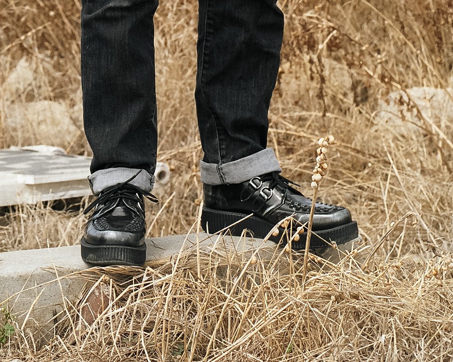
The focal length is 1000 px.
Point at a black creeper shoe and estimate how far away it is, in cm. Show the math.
Location: (273, 211)
Edges: (205, 198), (357, 229)
Apparent size = √((357 - 205)² + (229 - 198)²) = 155 px
True size ≈ 29.8 cm
Distance = focal length × true size / apparent size = 1000 × 29.8 / 155 = 192.3 cm
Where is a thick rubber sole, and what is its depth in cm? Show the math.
Location: (266, 227)
Edges: (201, 218), (356, 237)
Apparent size = √((356 - 201)² + (237 - 218)²) = 156 px
True size ≈ 30.2 cm
Distance = focal length × true size / apparent size = 1000 × 30.2 / 156 = 193.6 cm
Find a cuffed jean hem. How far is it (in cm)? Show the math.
Location: (239, 169)
Edges: (201, 177), (278, 160)
Apparent size = √((278 - 201)² + (177 - 160)²) = 79 px
True size ≈ 15.0 cm
Distance = focal length × true size / apparent size = 1000 × 15.0 / 79 = 189.9 cm
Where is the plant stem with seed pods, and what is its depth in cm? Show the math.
Location: (316, 186)
Edges: (302, 288), (326, 136)
Apparent size = √((326 - 302)² + (288 - 136)²) = 154 px
True size ≈ 23.5 cm
Distance = focal length × true size / apparent size = 1000 × 23.5 / 154 = 152.6 cm
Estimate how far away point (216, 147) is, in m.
1.912
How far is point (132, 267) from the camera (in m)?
1.763
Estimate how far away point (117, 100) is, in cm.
180.0
